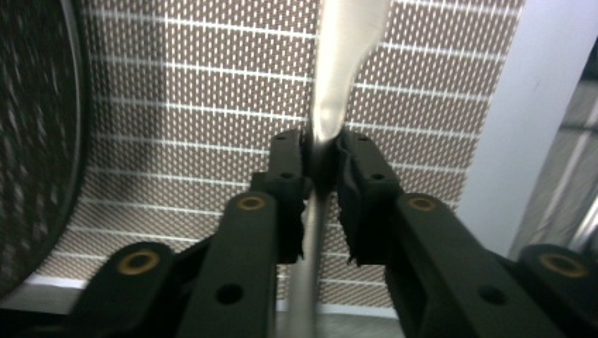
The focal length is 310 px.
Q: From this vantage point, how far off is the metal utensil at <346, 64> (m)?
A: 0.096 metres
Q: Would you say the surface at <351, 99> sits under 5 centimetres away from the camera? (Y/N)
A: N
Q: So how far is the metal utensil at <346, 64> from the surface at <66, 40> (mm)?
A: 75 millimetres
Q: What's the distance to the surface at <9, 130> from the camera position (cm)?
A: 8.8 centimetres
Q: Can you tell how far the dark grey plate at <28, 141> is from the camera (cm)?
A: 8.8 centimetres
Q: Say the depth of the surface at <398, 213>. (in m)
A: 0.072 metres
